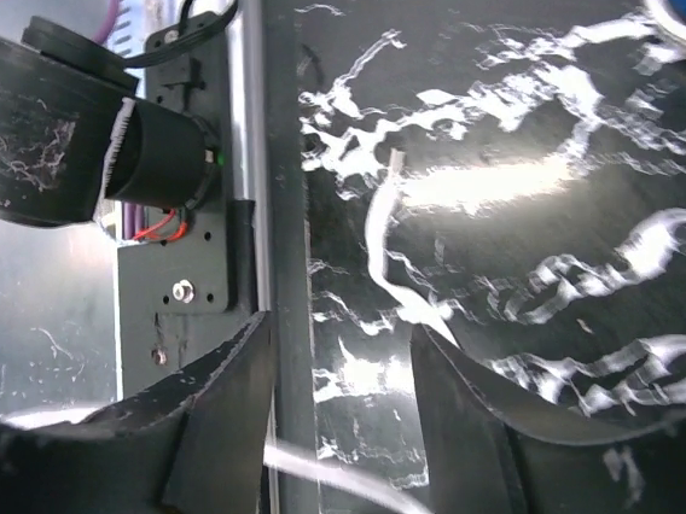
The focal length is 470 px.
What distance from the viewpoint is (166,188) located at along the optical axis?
0.907 feet

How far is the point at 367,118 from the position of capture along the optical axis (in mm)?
271

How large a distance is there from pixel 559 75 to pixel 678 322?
4.91 inches

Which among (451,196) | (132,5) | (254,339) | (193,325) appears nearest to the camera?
(254,339)

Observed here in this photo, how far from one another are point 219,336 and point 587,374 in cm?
21.8

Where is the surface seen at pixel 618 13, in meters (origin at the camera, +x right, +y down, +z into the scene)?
(0.125, -0.111, 0.216)

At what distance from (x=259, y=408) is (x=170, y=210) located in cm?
22.7

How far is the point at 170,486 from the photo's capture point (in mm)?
61

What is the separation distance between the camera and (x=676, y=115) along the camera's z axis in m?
0.204

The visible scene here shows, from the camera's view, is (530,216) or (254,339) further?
(530,216)

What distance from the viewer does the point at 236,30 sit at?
1.014 ft

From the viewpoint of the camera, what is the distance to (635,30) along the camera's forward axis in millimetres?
213

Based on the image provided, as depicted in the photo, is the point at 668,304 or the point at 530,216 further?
the point at 530,216

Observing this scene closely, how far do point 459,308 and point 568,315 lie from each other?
0.168 feet

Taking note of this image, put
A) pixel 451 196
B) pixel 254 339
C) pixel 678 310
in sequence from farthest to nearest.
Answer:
pixel 451 196
pixel 678 310
pixel 254 339

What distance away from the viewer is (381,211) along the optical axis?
0.266 meters

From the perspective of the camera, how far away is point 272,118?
0.992 feet

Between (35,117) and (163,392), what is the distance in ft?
0.532

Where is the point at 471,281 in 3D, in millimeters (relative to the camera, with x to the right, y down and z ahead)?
(66, 13, 241)

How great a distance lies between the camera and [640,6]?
0.212m

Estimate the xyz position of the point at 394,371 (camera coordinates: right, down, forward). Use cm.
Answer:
(2.8, 6.3, 25.8)

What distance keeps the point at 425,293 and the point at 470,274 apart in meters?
0.026

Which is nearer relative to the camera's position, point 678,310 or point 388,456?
point 678,310
